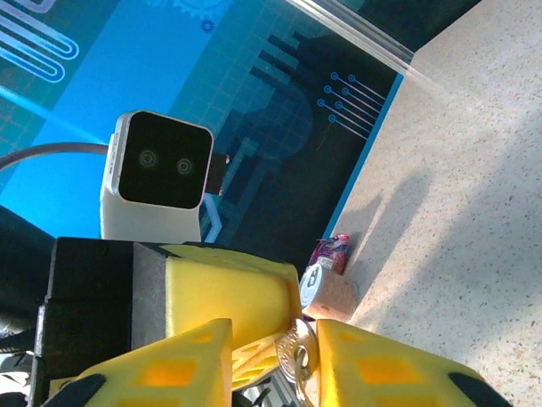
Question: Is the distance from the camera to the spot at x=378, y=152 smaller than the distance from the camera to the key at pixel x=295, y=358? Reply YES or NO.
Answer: NO.

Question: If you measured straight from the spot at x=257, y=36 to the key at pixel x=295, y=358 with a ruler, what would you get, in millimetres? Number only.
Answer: 797

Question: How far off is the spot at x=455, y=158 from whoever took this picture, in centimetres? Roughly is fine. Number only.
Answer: 44

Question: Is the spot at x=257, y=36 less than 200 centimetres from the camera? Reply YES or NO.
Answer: YES.

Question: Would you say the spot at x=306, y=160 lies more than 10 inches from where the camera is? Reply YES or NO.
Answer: YES.

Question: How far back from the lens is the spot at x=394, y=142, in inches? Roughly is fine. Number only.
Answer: 25

